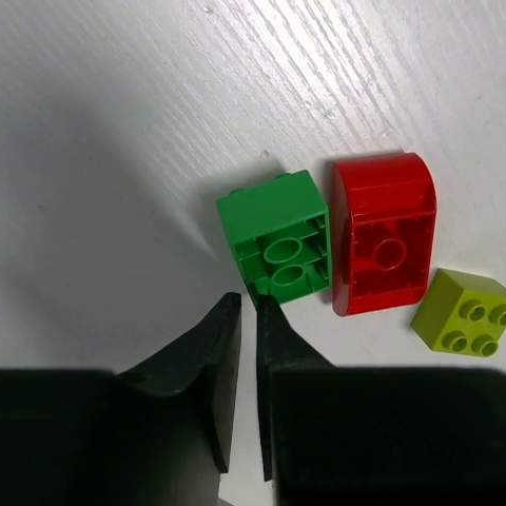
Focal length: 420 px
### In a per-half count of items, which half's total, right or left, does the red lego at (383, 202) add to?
right

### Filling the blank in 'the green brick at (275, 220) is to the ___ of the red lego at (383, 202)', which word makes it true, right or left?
left

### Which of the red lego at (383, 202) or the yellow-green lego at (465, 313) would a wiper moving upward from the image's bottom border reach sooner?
the yellow-green lego

